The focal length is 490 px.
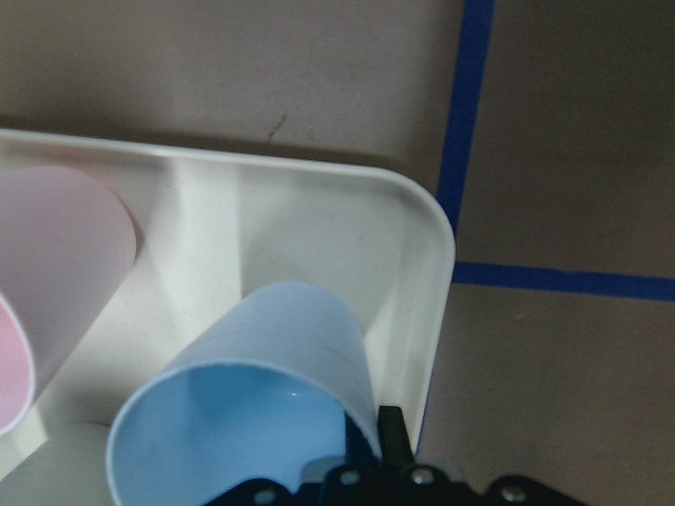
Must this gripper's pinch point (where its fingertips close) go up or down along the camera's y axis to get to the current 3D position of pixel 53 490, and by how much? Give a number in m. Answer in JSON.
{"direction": "down", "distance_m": 0.043}

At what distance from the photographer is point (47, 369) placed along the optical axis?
14.3 centimetres

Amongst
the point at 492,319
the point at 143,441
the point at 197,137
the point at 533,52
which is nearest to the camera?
the point at 143,441

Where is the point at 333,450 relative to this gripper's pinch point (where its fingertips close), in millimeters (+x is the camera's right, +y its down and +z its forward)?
(-15, 13, 15)

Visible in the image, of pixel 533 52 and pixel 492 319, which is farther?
pixel 492 319

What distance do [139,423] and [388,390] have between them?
0.387ft

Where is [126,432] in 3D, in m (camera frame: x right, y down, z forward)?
(-0.060, 0.050, 0.135)

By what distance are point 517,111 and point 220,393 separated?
15.1 cm

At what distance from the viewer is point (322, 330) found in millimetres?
158

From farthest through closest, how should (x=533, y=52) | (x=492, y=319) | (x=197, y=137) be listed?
1. (x=492, y=319)
2. (x=197, y=137)
3. (x=533, y=52)

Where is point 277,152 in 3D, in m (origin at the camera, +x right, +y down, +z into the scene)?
(-0.025, -0.039, 0.188)

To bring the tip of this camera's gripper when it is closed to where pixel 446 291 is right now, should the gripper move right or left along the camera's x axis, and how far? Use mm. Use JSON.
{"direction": "right", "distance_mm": 30}

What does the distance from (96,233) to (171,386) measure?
0.064 metres

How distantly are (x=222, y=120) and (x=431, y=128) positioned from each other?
0.079 meters

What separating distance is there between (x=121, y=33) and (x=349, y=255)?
0.387ft

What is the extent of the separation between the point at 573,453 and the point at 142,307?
215 millimetres

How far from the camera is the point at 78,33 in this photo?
6.98 inches

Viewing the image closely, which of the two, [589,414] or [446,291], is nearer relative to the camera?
[446,291]

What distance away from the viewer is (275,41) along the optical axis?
0.173 m

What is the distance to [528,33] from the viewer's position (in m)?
0.164

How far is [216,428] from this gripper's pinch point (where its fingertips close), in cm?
5.8

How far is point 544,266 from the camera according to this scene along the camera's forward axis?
0.198m

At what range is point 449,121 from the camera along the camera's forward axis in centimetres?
17.8

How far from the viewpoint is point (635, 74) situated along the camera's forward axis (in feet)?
0.546

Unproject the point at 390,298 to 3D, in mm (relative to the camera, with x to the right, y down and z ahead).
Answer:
(21, 20, 206)

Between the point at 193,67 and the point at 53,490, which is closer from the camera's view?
the point at 193,67

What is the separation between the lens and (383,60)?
0.565 ft
